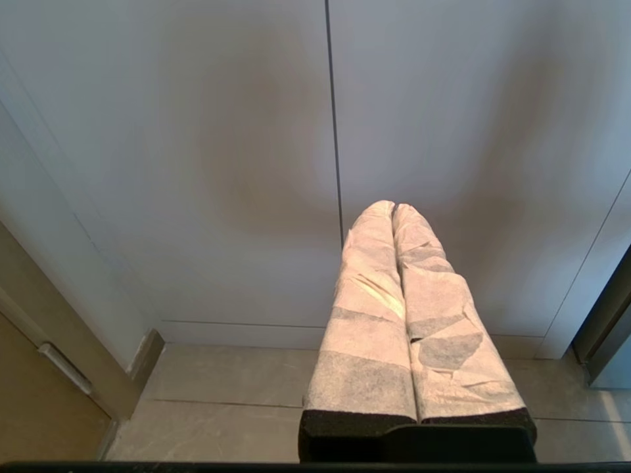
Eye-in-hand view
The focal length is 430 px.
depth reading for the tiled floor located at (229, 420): 40 inches.
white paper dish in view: NO.
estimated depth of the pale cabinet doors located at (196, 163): 29 inches.
